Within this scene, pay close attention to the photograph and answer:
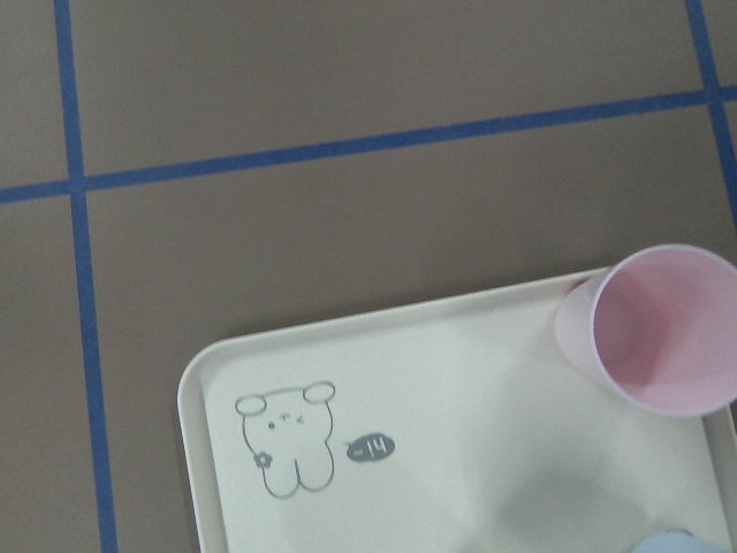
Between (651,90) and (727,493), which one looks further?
(651,90)

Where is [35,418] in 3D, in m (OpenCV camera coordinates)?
(-0.202, 0.084, 0.323)

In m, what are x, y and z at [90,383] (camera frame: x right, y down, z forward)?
(-0.169, 0.063, 0.324)

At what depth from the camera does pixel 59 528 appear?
0.32 metres

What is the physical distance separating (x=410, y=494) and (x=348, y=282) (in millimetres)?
129

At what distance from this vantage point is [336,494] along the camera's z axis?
31.3cm

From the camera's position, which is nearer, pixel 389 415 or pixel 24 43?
pixel 389 415

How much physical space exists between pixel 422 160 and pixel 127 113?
188mm

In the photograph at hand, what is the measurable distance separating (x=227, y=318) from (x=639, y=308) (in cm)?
24.2

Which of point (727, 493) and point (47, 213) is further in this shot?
point (47, 213)

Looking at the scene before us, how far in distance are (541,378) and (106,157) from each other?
11.76 inches

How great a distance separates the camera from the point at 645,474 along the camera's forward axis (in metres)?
0.31

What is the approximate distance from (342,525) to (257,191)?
0.675 feet

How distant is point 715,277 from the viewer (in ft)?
0.80

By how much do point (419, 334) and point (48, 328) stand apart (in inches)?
8.92

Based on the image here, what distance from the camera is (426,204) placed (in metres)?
0.33

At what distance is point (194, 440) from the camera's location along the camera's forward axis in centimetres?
31.3

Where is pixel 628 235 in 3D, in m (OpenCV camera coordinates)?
(0.156, -0.026, 0.322)

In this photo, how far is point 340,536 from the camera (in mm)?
311

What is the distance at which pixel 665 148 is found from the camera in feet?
1.07

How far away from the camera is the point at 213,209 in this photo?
0.33 meters
